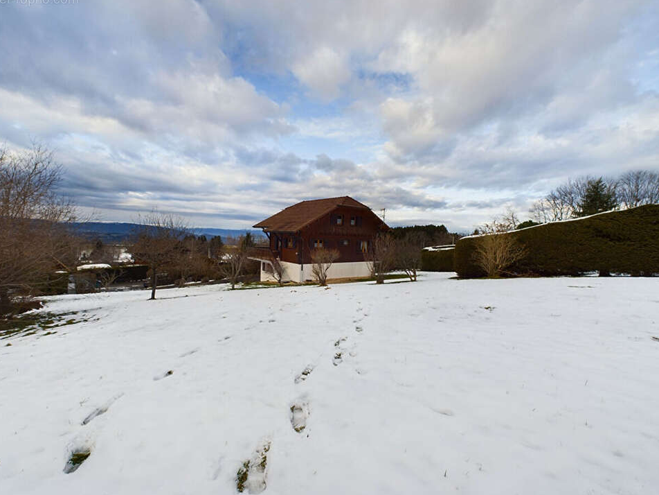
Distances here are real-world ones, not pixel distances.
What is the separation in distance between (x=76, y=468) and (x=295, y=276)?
19.3 m

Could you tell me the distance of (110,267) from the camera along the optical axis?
25173mm

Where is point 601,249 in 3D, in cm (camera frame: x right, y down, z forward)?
(1101, 13, 1066)

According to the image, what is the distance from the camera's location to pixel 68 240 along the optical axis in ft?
41.6

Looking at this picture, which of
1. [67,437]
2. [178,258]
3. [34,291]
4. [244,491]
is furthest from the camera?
[178,258]

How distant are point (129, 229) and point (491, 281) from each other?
2489 centimetres

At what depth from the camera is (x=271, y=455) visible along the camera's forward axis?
2505 millimetres

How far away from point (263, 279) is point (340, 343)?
2191 cm

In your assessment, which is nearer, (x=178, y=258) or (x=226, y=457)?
(x=226, y=457)

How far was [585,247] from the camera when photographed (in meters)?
11.0

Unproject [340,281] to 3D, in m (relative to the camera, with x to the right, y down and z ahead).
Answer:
(0.90, 2.89, 21.41)

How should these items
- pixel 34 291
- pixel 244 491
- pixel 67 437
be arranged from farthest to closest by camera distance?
pixel 34 291 → pixel 67 437 → pixel 244 491

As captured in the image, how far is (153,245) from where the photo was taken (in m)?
15.6

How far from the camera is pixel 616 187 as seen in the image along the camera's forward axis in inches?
1144

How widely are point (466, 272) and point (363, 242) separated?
1177 centimetres

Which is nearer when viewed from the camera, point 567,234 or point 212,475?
point 212,475

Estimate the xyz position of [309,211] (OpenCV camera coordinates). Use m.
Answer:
(-1.96, -3.45, 25.07)

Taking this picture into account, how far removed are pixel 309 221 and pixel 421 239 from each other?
22146 millimetres

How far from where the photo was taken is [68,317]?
951 centimetres

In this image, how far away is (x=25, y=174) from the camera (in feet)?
34.1

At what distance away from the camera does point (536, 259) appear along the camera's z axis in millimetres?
12270

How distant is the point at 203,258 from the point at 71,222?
14057 mm

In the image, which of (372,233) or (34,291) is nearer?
(34,291)
